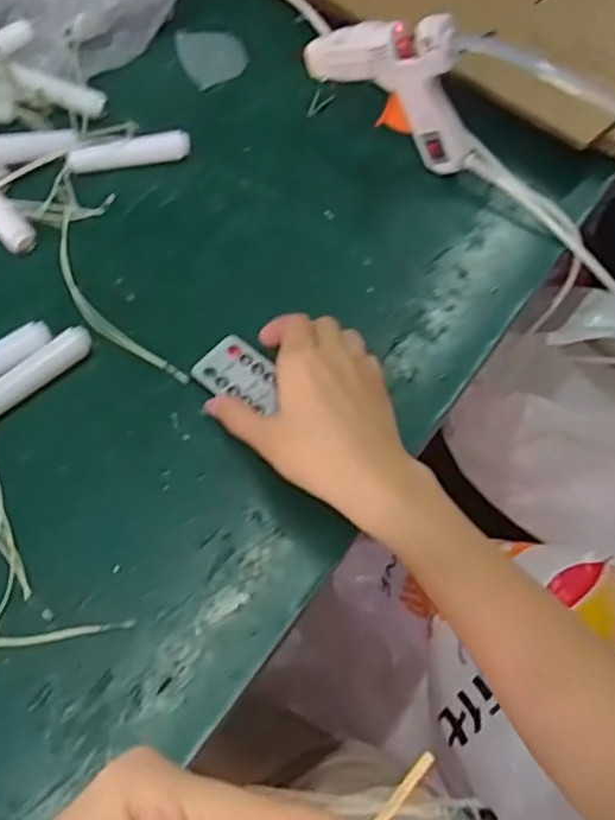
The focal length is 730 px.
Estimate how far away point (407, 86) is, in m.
0.520
